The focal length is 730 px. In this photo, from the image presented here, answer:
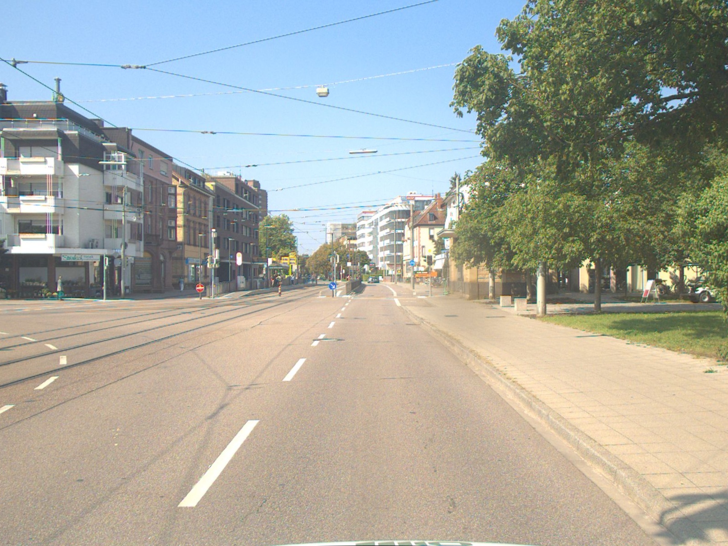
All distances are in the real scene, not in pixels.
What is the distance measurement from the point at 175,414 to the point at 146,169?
70428 mm

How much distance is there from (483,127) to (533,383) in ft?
28.2

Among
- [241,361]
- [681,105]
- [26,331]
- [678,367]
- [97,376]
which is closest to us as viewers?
[678,367]

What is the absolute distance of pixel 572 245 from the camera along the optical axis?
2501 centimetres

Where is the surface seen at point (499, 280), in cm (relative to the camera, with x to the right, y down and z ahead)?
(847, 48, 4560)

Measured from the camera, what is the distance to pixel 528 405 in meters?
8.93

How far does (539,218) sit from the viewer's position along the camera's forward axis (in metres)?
26.0

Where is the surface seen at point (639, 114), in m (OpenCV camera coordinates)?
(6.33, -3.46, 16.72)

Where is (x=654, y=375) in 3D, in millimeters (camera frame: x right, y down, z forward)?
(3841, 1290, 9656)

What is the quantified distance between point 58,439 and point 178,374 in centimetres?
481

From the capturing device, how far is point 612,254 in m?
29.4

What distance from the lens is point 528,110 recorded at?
1460 cm

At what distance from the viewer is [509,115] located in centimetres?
1460

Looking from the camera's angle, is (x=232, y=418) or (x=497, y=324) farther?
(x=497, y=324)

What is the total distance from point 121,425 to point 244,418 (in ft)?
4.24

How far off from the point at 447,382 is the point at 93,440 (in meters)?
5.36

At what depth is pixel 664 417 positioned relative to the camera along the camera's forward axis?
286 inches

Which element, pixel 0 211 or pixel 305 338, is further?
pixel 0 211

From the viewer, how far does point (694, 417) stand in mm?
7192

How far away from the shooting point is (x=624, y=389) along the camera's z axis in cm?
896

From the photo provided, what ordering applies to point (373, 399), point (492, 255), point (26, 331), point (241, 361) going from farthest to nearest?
1. point (492, 255)
2. point (26, 331)
3. point (241, 361)
4. point (373, 399)

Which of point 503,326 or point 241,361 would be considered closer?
point 241,361

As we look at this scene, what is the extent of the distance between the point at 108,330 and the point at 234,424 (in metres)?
16.5
